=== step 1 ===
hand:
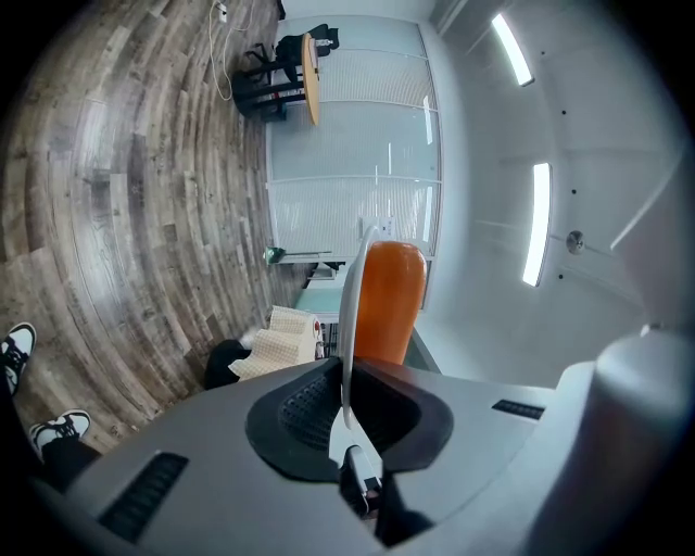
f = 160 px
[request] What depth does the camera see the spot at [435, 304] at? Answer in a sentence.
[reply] The spot at [435, 304] lies at roughly 7.8 feet from the camera.
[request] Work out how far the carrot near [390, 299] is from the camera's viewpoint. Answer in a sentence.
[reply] From where the picture was taken, the carrot near [390, 299] is about 0.4 feet away.
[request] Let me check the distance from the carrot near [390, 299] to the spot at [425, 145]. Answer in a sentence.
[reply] The segment joining the carrot near [390, 299] and the spot at [425, 145] has a length of 8.1 feet.
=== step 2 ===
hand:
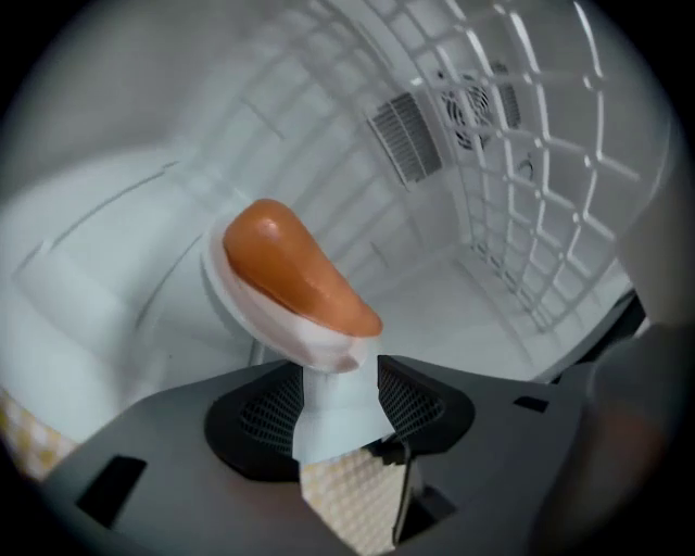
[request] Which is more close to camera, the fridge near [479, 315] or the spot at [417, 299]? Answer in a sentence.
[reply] In this photo, of the fridge near [479, 315] and the spot at [417, 299], the one closer to the camera is the fridge near [479, 315].
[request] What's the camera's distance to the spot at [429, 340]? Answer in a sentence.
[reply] The estimated depth of the spot at [429, 340] from the camera is 0.6 feet.
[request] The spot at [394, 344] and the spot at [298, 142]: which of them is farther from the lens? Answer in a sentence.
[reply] When the spot at [394, 344] and the spot at [298, 142] are compared by camera distance, the farther is the spot at [394, 344].
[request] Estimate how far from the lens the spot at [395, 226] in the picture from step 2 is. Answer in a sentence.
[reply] In camera coordinates, the spot at [395, 226] in the picture from step 2 has a depth of 0.6 feet.
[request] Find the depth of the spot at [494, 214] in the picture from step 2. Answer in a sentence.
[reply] Measured from the camera, the spot at [494, 214] in the picture from step 2 is 0.4 feet away.
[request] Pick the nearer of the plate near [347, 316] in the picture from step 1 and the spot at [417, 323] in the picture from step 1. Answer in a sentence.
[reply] Between the plate near [347, 316] in the picture from step 1 and the spot at [417, 323] in the picture from step 1, the one that comes first in depth is the plate near [347, 316] in the picture from step 1.
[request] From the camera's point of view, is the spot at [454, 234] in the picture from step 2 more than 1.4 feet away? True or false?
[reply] False.
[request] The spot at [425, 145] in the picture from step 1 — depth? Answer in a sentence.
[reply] The camera is separated from the spot at [425, 145] in the picture from step 1 by 5.3 feet.
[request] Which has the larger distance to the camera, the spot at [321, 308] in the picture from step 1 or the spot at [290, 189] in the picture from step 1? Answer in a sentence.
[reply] Seen from the camera, of the spot at [321, 308] in the picture from step 1 and the spot at [290, 189] in the picture from step 1 the further one is the spot at [321, 308] in the picture from step 1.
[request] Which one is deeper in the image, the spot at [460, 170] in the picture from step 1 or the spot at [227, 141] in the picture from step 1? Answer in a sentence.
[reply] Of the spot at [227, 141] in the picture from step 1 and the spot at [460, 170] in the picture from step 1, the more distant from the viewpoint is the spot at [460, 170] in the picture from step 1.
